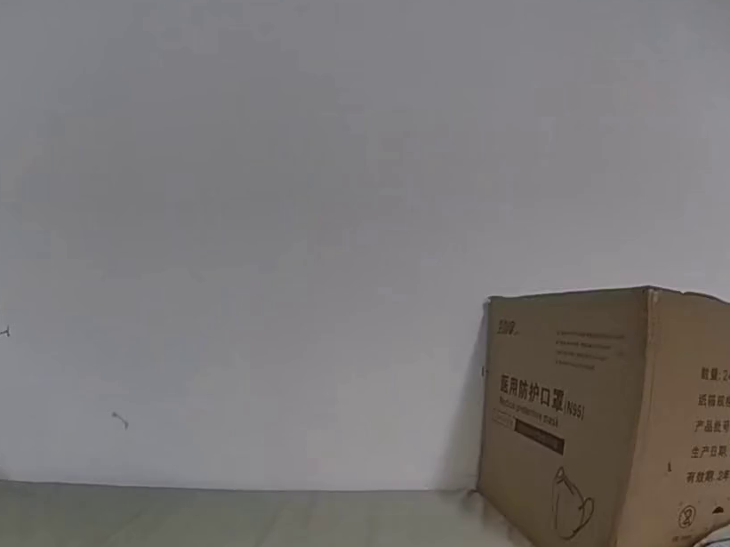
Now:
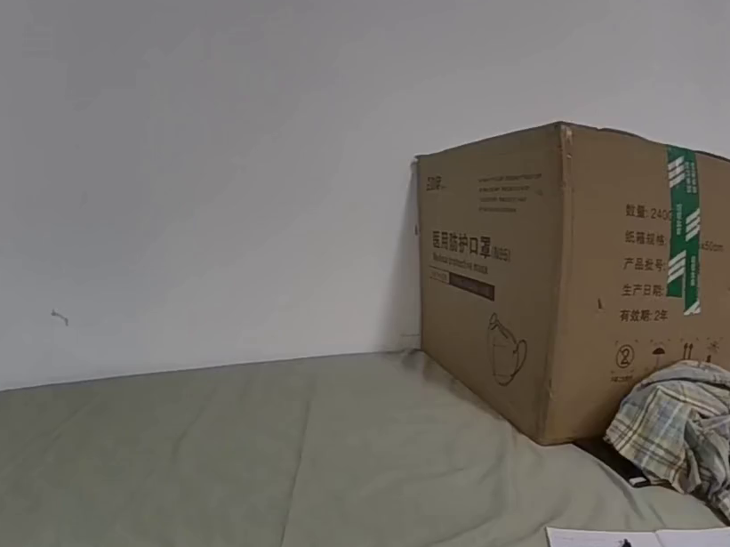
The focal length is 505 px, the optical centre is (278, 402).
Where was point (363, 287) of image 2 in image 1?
[426, 425]
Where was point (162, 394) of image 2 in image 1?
[218, 515]
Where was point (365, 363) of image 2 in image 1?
[423, 502]
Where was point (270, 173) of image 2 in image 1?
[347, 303]
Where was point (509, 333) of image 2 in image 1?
[576, 489]
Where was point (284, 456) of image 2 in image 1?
out of view
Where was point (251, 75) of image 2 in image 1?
[336, 201]
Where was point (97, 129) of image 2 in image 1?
[180, 237]
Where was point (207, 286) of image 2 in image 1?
[273, 409]
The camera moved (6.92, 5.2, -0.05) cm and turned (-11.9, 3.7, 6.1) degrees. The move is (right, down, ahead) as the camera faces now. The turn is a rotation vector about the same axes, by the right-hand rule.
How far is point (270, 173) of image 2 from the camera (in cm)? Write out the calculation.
In image 1: (347, 303)
Lens distortion: too large to triangulate
Estimated depth ≈ 111.9 cm
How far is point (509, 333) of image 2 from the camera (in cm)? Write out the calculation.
In image 1: (576, 489)
Lens distortion: too large to triangulate
Estimated depth ≈ 81.8 cm
